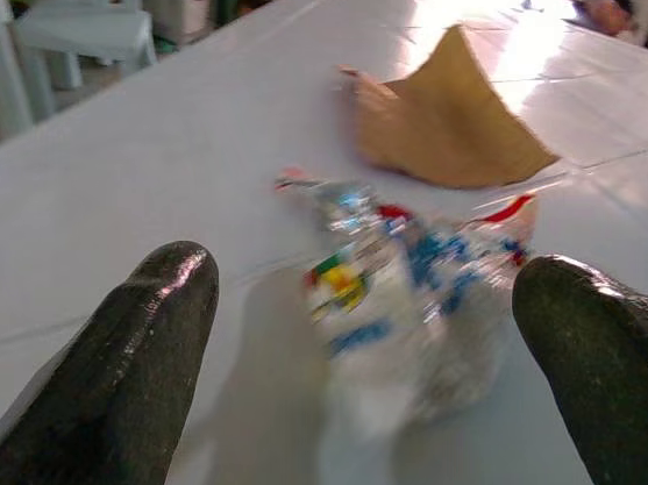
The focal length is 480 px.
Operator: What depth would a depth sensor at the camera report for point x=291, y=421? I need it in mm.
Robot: 123 millimetres.
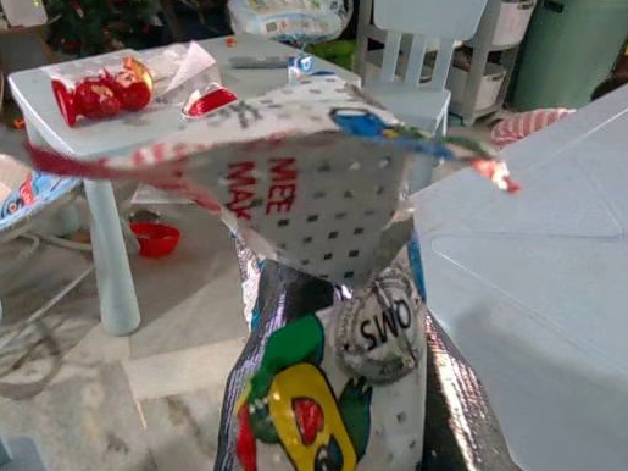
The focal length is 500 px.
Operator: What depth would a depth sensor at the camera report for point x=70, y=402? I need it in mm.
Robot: 1018 millimetres.
